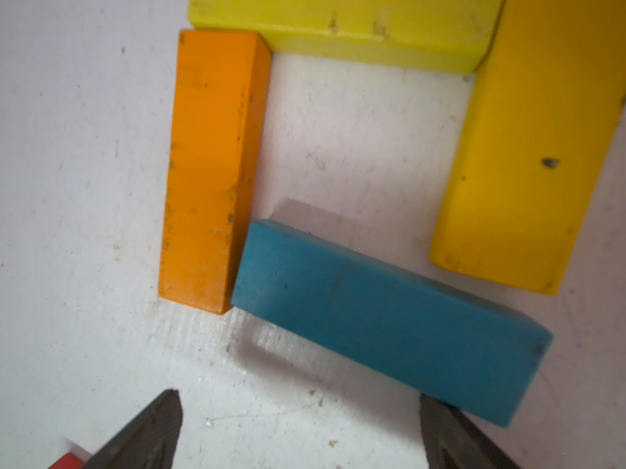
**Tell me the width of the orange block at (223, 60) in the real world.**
Roughly 3 centimeters

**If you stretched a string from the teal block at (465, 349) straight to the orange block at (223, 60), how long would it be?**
Roughly 11 centimeters

